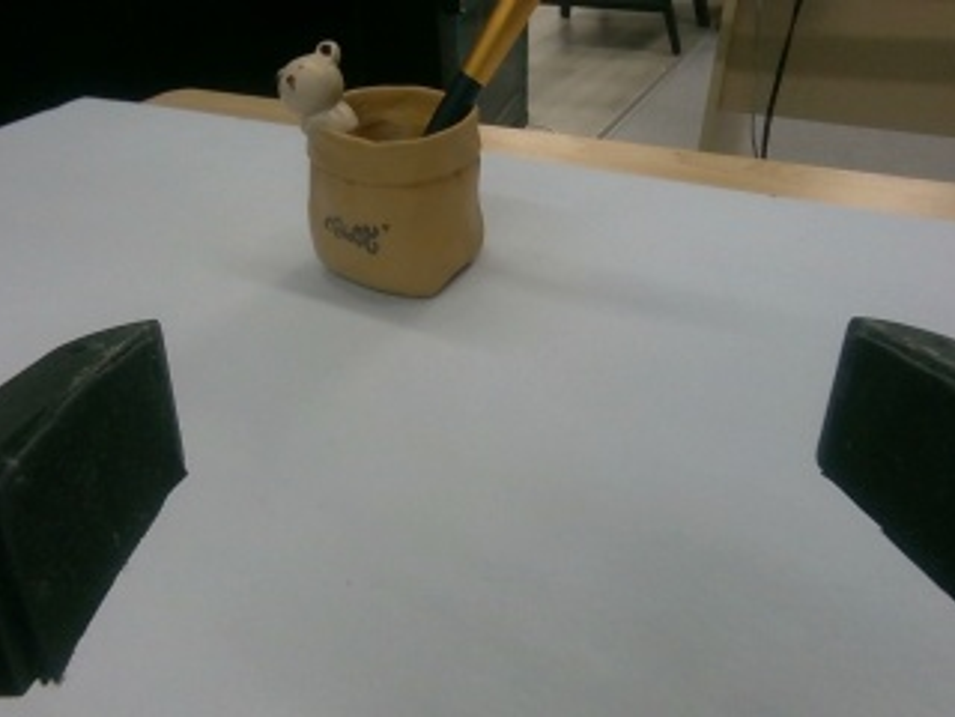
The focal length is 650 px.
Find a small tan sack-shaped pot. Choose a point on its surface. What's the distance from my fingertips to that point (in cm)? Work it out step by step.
Where the fingertips would meet: pixel (503, 395), depth: about 11.2 cm
Small tan sack-shaped pot: pixel (395, 177), depth: about 26.9 cm
Forward = object depth - fingertip depth = 26.9 - 11.2 = 15.7 cm
Right of the fingertips: about -3.3 cm
Down from the fingertips: about -8.1 cm
Distance = sqrt(forward^2 + right^2 + down^2) = sqrt(15.7^2 + (-3.3)^2 + (-8.1)^2) = 18.0 cm
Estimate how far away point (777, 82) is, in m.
1.344
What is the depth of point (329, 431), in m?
0.243
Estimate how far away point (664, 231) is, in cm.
34.2
